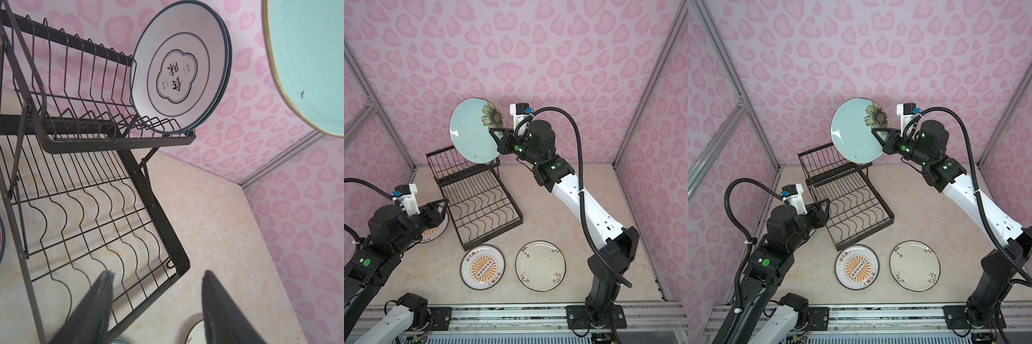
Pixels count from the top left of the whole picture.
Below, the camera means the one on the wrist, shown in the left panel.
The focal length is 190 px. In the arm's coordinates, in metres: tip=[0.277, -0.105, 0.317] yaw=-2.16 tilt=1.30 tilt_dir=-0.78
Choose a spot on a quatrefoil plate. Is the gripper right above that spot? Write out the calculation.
Quatrefoil plate: pixel (181, 71)
Spot straight below the gripper: (38, 340)
Offset right in the image: about 0.052 m
Offset up in the image: about 0.331 m
Image right, in the arm's axes = (cos(yaw), sin(yaw)) = (cos(-2.16), sin(-2.16)) = (-0.556, -0.831)
Image up, in the arm's axes = (-sin(yaw), cos(yaw)) = (0.831, -0.556)
Move = offset right * image right + offset up * image up = 0.052 * (-0.556, -0.831) + 0.331 * (0.831, -0.556) = (0.246, -0.227) m
Goal = tip + move = (0.277, -0.105) + (0.246, -0.227) = (0.523, -0.332) m
Length of the move = sqrt(0.246^2 + (-0.227)^2) = 0.335 m
Lined up (within 0.02 m)? 0.335 >= 0.02, so no
